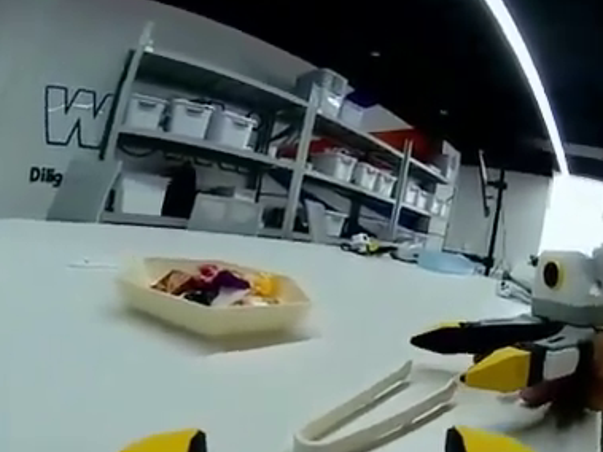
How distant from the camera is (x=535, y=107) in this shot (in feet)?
10.488

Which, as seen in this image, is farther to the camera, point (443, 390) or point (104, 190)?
point (104, 190)

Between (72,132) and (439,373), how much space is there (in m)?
2.799

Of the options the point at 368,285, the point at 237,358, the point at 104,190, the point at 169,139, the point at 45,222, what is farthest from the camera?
the point at 169,139

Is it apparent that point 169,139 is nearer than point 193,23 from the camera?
Yes

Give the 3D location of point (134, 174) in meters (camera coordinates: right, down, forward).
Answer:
(-1.176, -0.405, 2.160)

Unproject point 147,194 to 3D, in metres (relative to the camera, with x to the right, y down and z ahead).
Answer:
(-1.088, -0.253, 2.202)

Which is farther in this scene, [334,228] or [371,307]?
[334,228]

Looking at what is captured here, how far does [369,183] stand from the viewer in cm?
343.6

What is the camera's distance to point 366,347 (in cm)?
31.5

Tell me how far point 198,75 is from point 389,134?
277.4 cm

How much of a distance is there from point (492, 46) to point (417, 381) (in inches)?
134.37

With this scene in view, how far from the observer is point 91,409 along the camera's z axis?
0.442ft

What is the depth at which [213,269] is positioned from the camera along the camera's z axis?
1.442 ft

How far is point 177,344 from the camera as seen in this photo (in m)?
0.244

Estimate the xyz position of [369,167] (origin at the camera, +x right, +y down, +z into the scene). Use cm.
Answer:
(69.0, -60.9, 337.7)

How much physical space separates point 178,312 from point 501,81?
13.257 ft

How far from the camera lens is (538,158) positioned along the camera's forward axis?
4.478m

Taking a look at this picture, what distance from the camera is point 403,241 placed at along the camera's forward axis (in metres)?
4.025

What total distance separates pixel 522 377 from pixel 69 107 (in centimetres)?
290.0

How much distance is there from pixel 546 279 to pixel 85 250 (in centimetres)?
68.2

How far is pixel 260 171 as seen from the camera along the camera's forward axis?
315.6 cm

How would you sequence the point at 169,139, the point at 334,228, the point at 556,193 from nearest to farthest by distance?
the point at 169,139
the point at 334,228
the point at 556,193
